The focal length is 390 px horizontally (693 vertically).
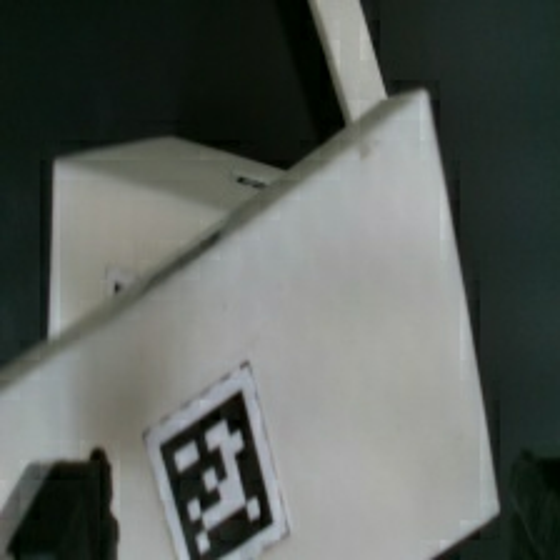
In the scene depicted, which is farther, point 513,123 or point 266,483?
point 513,123

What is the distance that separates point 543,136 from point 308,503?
9.56 inches

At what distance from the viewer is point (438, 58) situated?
247 millimetres

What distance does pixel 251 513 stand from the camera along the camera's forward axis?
8.9cm

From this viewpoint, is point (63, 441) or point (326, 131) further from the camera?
point (326, 131)

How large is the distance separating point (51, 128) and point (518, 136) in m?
0.297

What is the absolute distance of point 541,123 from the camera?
0.828 ft

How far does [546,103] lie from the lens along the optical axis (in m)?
0.251

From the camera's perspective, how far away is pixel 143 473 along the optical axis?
0.282ft

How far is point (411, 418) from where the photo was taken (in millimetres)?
89

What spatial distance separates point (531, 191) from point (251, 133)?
183 millimetres

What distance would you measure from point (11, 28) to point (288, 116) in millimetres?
174

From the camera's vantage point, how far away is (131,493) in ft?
0.283

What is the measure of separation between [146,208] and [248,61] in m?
0.143

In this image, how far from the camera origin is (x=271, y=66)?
0.247 metres

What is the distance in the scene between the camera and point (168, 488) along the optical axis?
0.284ft

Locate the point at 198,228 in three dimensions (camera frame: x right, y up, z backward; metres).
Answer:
(-0.026, 0.008, -0.121)

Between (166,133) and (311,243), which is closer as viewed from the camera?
(311,243)

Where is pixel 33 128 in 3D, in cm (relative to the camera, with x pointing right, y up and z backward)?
(-15.8, 5.2, -25.1)

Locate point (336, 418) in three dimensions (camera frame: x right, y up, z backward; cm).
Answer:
(1.2, -1.8, -8.8)

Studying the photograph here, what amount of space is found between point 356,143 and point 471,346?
3.7 cm
